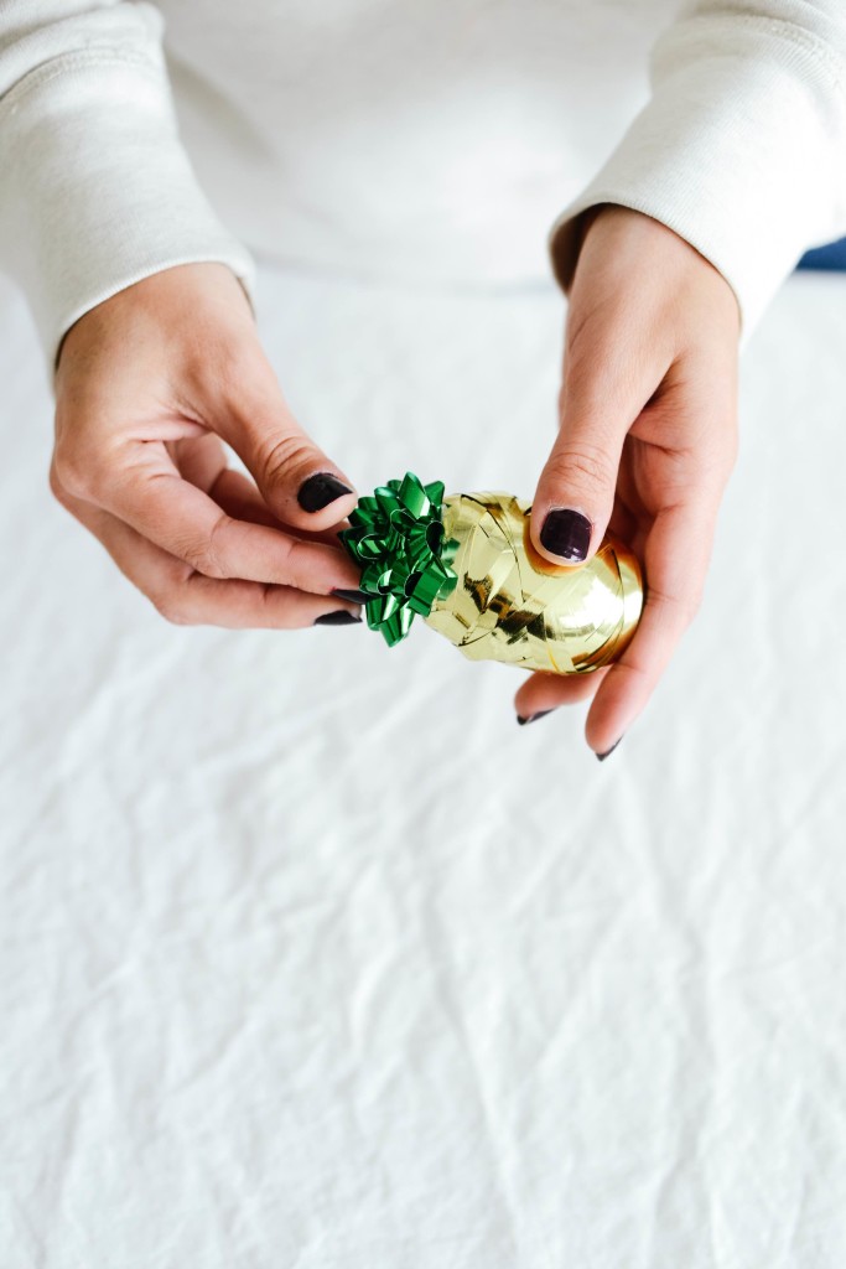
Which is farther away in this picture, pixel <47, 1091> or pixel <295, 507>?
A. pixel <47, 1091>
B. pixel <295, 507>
A
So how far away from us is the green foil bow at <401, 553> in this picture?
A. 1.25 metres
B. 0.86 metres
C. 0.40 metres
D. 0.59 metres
D
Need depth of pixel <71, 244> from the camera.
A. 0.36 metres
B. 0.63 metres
B
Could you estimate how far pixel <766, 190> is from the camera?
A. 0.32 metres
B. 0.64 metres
B
